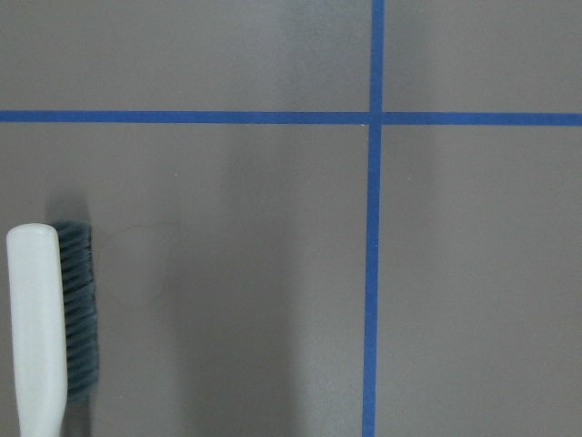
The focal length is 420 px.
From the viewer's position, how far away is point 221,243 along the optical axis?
34.8 cm

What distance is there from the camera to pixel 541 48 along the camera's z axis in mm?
332

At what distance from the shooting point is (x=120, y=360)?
35.3 centimetres

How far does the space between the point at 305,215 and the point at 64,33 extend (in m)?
0.260

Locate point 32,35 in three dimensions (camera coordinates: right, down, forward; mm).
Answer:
(-225, -157, 362)

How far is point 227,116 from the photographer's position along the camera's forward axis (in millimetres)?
350

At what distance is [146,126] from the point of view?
35.4 cm

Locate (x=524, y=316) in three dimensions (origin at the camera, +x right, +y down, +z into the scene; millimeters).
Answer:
(182, 78, 329)

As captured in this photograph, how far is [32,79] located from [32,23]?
1.95 inches

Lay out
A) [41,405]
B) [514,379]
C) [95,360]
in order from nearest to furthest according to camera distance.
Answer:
[41,405], [514,379], [95,360]

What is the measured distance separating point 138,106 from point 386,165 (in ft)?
0.696

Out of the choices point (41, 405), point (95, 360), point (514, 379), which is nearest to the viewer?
point (41, 405)

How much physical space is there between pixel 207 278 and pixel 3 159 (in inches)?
8.15

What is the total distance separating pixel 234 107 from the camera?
34.9 centimetres

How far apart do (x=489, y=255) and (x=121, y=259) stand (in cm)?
30.1

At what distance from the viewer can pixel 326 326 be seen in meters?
0.341

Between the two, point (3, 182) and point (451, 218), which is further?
point (3, 182)

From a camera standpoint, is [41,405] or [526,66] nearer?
[41,405]

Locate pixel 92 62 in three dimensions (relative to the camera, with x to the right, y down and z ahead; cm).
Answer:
(-17.1, -13.2, 35.8)

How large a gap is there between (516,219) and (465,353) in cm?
11.3

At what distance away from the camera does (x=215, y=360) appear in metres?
0.346

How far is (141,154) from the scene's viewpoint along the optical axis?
354mm
